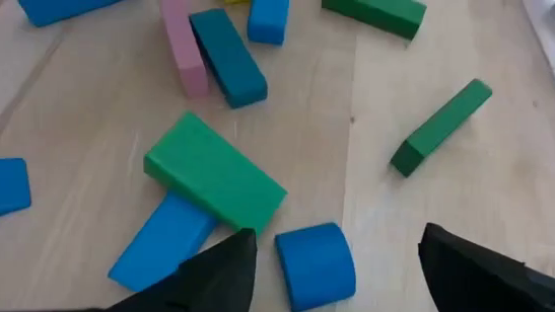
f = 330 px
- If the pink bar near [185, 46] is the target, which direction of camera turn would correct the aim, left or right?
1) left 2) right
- 1
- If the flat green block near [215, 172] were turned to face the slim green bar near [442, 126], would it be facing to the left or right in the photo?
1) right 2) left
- 1
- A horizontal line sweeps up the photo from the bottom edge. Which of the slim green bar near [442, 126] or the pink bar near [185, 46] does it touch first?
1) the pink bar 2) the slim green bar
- 2
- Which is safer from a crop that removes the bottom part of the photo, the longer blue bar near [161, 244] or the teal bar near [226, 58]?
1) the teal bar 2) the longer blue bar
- 1
